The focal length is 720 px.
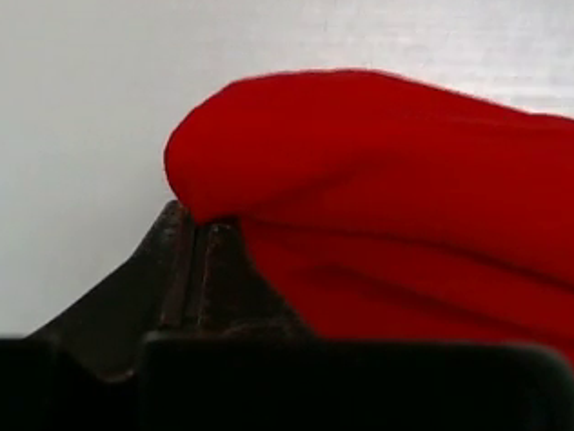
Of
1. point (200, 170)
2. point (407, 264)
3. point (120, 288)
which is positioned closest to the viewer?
point (120, 288)

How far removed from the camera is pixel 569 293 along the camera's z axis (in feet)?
0.670

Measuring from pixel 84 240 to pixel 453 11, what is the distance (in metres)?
0.143

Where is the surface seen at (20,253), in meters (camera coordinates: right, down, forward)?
(-0.092, 0.013, 0.243)

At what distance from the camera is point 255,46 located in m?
0.232

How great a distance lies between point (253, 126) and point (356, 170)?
0.029m

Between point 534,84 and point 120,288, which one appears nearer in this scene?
point 120,288

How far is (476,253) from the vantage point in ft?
0.666

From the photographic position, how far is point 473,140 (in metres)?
0.193

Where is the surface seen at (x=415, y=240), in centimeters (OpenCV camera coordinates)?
(3.5, 0.7, 20.3)

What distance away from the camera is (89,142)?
0.785ft

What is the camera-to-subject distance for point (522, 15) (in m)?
0.223

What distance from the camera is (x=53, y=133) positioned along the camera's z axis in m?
0.240

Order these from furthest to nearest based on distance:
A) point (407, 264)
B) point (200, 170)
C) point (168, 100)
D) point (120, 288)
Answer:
point (168, 100), point (407, 264), point (200, 170), point (120, 288)

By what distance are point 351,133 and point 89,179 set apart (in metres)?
0.100

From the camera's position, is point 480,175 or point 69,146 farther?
point 69,146

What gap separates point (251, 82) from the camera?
0.216 m

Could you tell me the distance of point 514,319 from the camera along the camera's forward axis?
8.15 inches

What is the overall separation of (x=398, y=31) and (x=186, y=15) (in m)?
0.071

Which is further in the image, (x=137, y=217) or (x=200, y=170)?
(x=137, y=217)

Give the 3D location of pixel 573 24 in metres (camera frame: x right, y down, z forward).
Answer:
(0.088, -0.059, 0.222)

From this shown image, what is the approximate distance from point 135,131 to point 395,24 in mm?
93

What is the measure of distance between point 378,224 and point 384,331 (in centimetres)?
3.4
